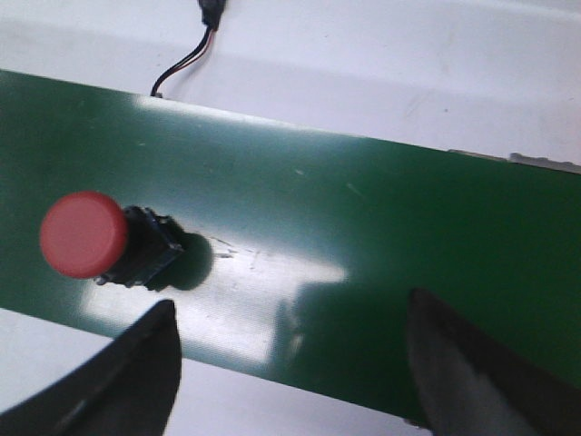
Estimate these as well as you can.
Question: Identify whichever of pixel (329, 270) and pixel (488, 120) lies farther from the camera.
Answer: Pixel (488, 120)

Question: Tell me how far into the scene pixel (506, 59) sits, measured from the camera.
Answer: 34.0 centimetres

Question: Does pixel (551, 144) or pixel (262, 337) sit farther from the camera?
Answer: Pixel (551, 144)

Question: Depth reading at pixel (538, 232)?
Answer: 24.4 centimetres

